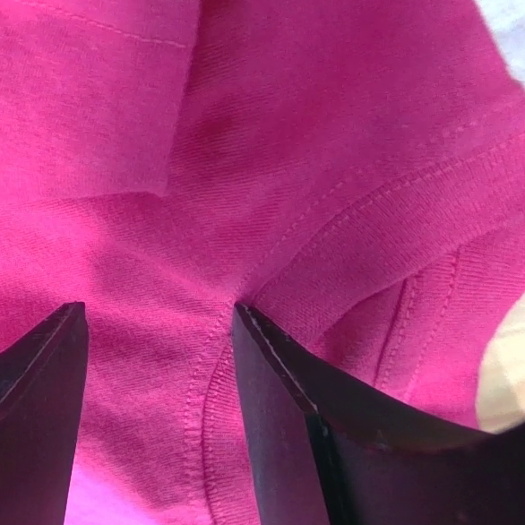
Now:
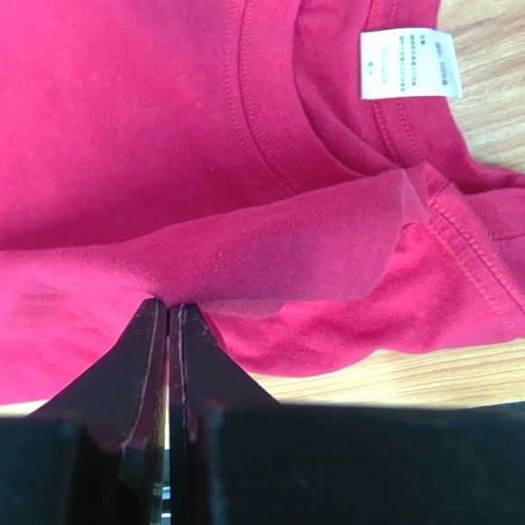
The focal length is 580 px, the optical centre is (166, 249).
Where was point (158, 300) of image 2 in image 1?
moved
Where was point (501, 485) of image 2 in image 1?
on the gripper
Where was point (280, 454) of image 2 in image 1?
on the gripper
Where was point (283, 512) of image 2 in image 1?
on the gripper
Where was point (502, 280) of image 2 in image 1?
out of view
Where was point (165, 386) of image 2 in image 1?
on the gripper
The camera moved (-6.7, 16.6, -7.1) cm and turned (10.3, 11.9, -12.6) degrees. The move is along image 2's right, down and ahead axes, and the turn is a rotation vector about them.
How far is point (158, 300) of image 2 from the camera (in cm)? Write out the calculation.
In image 1: it moved, so can't triangulate
Depth ≈ 14.5 cm
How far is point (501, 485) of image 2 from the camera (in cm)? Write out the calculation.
In image 1: it moves with the camera, so can't triangulate
Depth ≈ 3.1 cm
